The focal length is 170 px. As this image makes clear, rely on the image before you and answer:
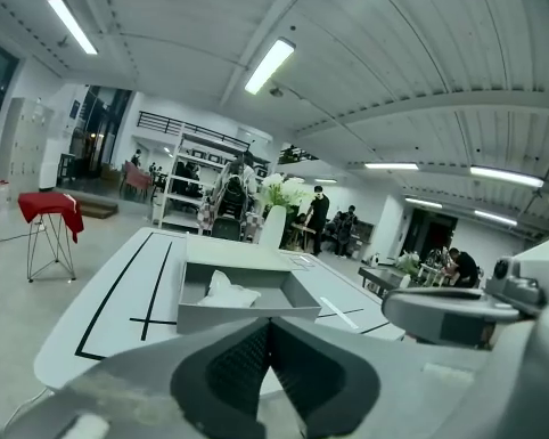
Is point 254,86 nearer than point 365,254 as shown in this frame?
Yes

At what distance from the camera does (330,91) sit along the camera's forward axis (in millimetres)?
2129

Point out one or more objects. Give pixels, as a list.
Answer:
- box [236, 305]

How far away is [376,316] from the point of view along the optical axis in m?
0.398

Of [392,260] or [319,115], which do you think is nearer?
[319,115]

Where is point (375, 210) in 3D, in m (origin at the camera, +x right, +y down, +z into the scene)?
(2.963, -0.289, 4.706)

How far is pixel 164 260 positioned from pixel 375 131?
3.608 metres

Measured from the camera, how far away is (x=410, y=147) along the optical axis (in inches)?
107.05

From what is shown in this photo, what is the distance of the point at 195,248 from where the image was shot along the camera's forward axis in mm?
329

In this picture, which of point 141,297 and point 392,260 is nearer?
point 141,297

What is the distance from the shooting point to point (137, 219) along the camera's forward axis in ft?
8.933

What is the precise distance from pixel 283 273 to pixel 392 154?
4.178m

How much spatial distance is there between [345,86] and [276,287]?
8.701ft

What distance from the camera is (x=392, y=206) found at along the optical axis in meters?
4.642

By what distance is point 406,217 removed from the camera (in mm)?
4883

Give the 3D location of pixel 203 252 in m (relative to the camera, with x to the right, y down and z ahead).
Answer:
(-0.143, 0.066, 0.323)

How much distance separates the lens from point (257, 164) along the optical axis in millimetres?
3483

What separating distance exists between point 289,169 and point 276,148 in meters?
1.462
